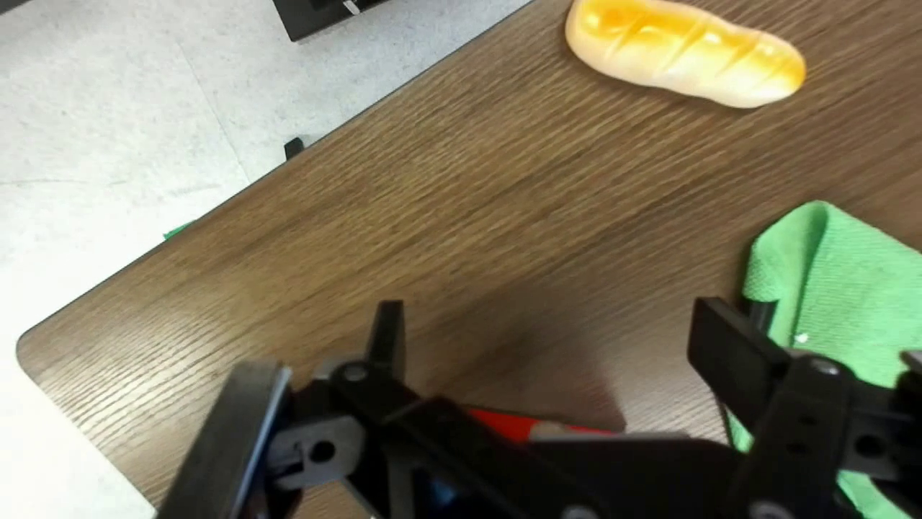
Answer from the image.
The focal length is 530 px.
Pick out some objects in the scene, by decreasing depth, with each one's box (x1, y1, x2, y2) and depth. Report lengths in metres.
green cloth: [743, 201, 922, 519]; 0.243 m
toy bread loaf: [565, 0, 805, 108]; 0.202 m

